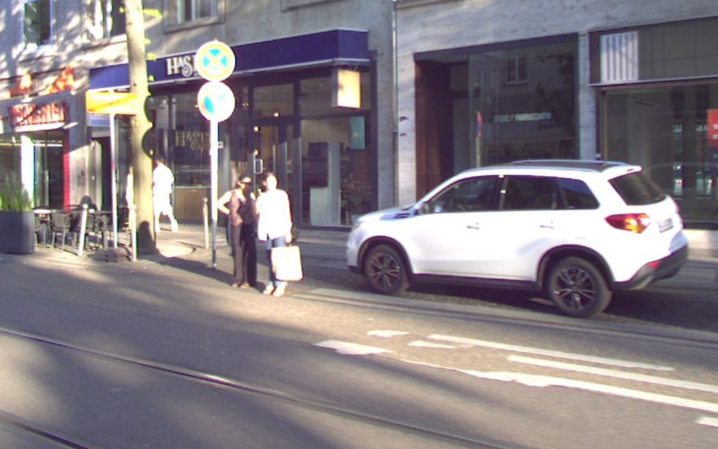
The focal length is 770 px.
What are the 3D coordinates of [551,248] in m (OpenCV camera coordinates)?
(2.07, 0.24, 8.60)

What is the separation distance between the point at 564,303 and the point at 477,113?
28.4 feet

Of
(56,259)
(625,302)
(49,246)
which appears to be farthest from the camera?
(49,246)

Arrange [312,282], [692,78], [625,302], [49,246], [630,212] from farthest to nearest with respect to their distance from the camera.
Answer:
[49,246] > [692,78] > [312,282] > [625,302] > [630,212]

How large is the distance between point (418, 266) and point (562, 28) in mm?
5716

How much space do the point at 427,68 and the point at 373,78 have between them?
7.27 ft

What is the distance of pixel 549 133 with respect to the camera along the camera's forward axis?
1981cm

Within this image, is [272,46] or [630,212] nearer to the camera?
[630,212]

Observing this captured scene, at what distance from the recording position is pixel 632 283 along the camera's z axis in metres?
8.34

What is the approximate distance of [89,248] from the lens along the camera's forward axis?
50.5 ft

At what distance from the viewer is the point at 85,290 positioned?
10250 mm

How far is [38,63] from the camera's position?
2273cm

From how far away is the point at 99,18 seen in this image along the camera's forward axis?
21540mm

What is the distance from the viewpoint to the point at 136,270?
12.5 meters

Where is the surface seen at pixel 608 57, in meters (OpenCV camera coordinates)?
(3.96, -2.61, 12.54)

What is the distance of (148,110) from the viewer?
14.0m

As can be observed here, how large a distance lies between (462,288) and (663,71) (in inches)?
195

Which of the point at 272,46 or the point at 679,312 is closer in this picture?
the point at 679,312

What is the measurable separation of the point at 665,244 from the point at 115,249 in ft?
33.6

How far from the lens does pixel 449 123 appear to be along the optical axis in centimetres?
1593

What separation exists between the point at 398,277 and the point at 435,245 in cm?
72

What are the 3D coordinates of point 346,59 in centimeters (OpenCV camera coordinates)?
(-25, -316, 1502)
